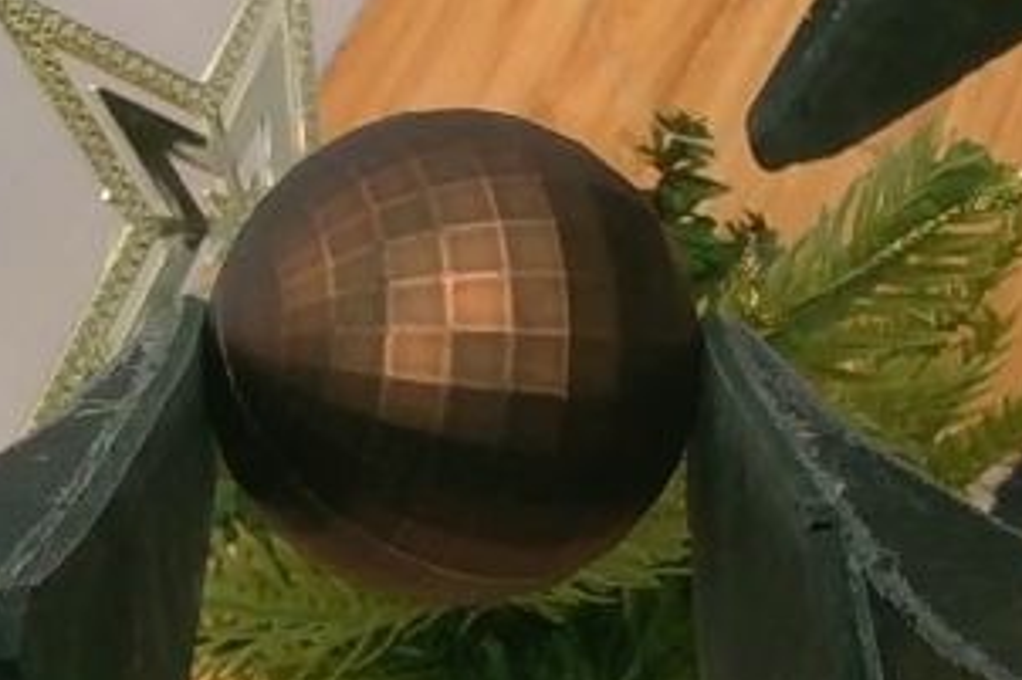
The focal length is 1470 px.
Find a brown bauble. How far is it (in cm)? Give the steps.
Location: (458, 329)
Endpoints: (456, 113), (456, 600)
Size in pixels = 600 − 113 = 487 px
True size ≈ 4.4 cm
Distance = focal length × true size / size in pixels = 1470 × 4.4 / 487 = 13.3 cm
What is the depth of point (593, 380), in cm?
12.8
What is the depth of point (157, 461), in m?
0.107
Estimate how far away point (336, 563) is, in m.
0.130
